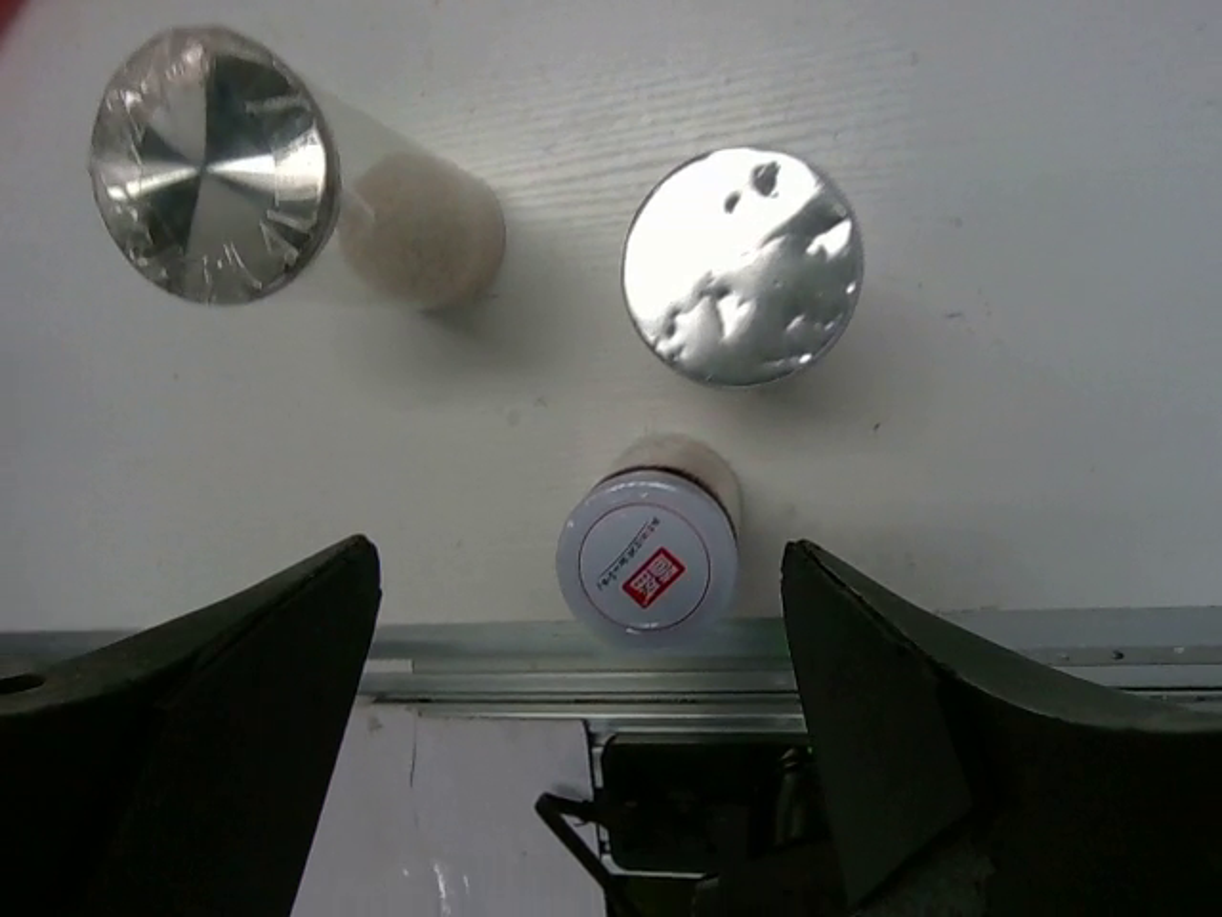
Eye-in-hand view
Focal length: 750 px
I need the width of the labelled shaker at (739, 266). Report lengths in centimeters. 5.6 centimetres
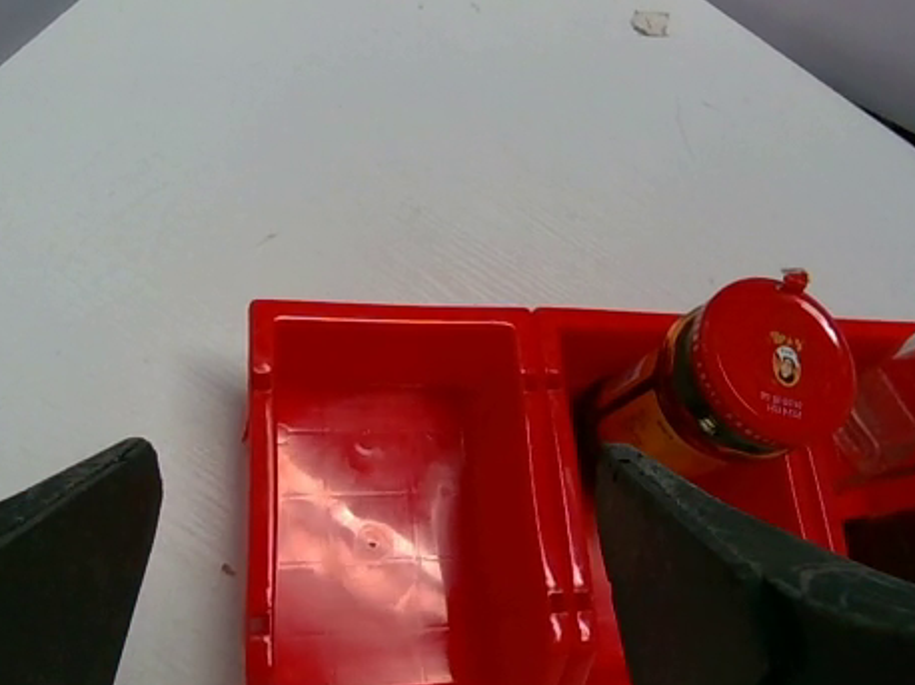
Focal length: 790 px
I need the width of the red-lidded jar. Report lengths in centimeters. 5.8 centimetres
